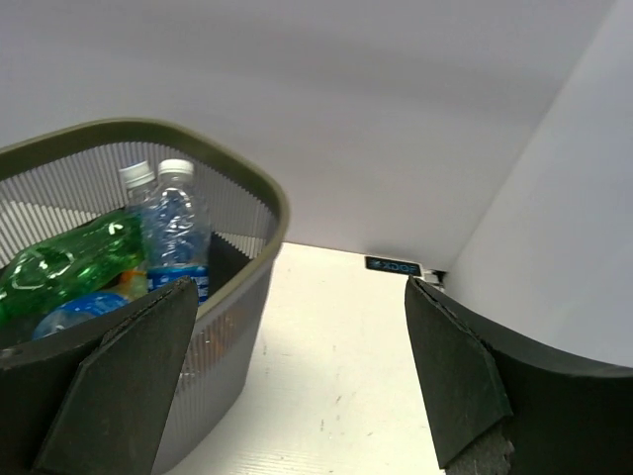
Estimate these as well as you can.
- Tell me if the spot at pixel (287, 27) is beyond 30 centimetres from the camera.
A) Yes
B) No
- A
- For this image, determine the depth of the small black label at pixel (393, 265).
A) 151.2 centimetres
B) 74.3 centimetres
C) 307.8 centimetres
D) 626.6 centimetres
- B
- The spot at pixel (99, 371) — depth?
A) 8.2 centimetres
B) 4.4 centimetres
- A
